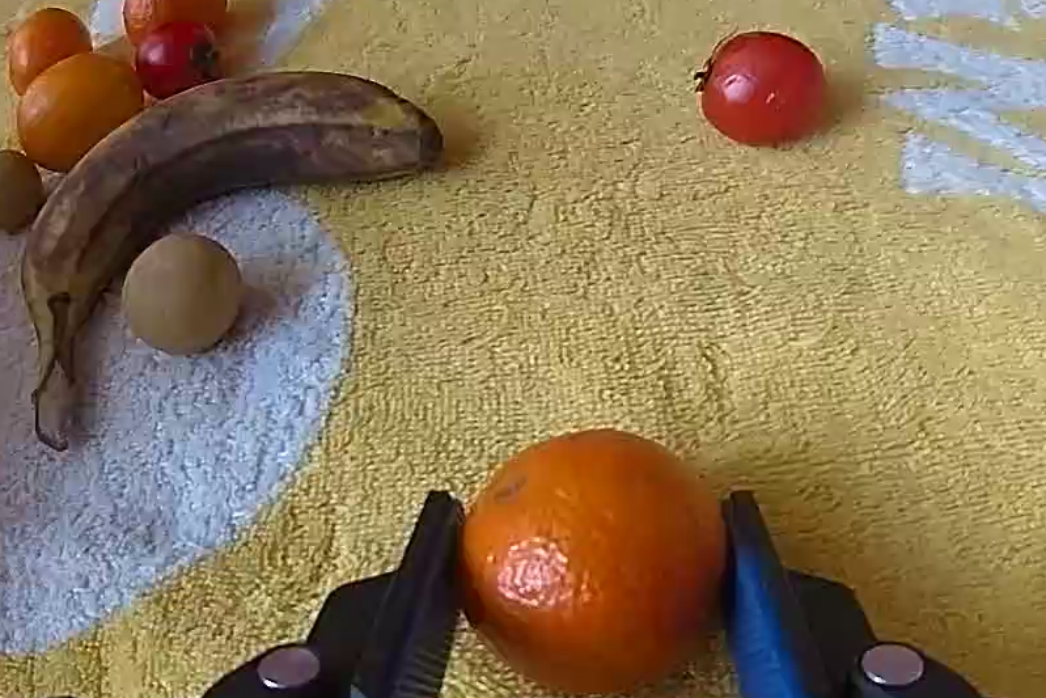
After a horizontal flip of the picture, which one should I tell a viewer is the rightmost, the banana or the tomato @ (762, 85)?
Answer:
the banana
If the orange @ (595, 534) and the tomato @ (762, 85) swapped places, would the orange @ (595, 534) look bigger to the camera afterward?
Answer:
no
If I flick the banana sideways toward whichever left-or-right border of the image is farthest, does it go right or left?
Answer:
right
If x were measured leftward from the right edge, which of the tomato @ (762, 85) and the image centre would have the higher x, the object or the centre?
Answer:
the centre
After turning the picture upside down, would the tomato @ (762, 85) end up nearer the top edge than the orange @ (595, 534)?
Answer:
no
